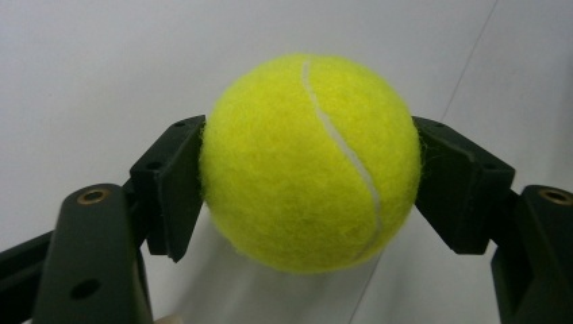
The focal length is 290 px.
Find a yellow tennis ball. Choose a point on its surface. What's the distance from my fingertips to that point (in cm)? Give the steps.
Where the fingertips would meet: pixel (299, 149), depth ~ 10.8 cm
Yellow tennis ball: pixel (307, 162), depth ~ 7.5 cm
Forward = object depth - fingertip depth = 7.5 - 10.8 = -3.3 cm
Right of the fingertips ~ 0.1 cm
Down from the fingertips ~ 0.5 cm
Total distance = sqrt(forward**2 + right**2 + down**2) = sqrt((-3.3)**2 + 0.1**2 + 0.5**2) = 3.3 cm
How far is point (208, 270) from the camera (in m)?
0.11
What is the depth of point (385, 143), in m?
0.08
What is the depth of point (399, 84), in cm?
17.0
